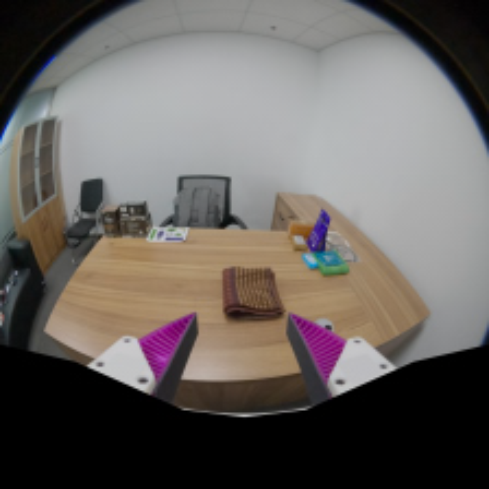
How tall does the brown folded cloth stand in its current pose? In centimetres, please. 5.5cm
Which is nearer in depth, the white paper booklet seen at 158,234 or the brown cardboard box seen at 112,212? the brown cardboard box
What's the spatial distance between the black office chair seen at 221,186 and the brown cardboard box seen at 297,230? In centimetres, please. 74.8cm
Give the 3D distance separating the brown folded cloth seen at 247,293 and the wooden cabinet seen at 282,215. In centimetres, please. 106.9cm
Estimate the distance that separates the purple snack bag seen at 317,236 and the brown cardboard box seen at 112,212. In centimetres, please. 96.3cm
